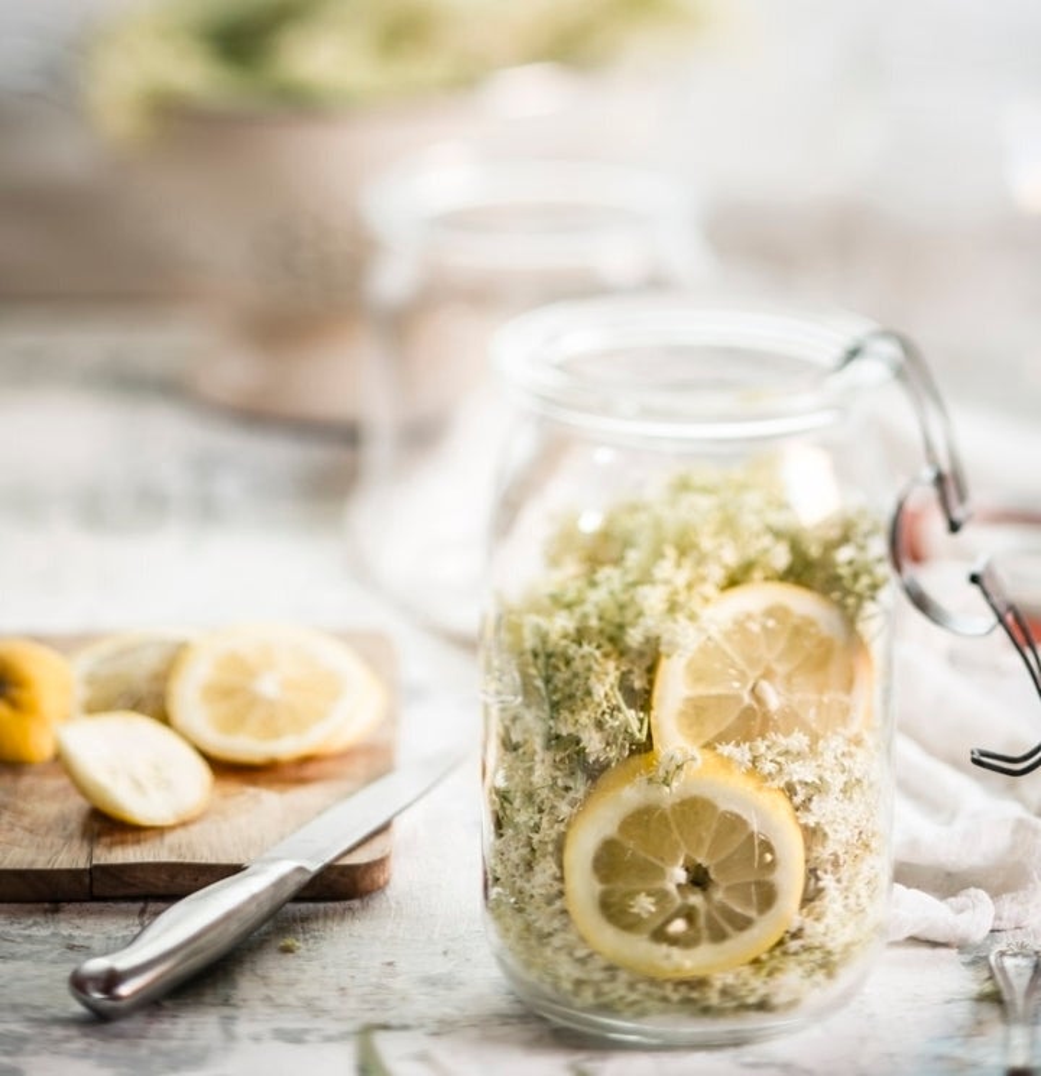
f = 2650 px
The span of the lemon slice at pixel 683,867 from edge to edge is 5.8 cm.
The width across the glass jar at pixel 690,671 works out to 9.9 cm.
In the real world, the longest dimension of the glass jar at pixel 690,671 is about 18.2 cm.
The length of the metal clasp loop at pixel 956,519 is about 12.7 cm.
